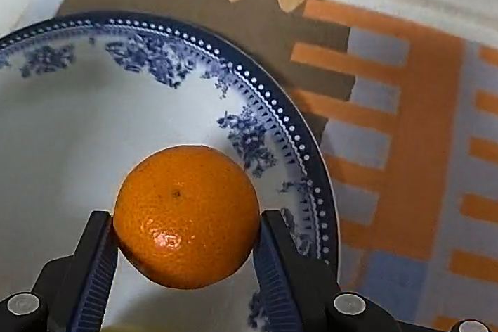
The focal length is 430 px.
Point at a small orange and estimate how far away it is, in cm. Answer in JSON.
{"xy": [187, 210], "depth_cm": 10.4}
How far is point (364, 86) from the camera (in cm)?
17.4
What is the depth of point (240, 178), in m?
0.114
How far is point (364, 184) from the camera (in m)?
0.154
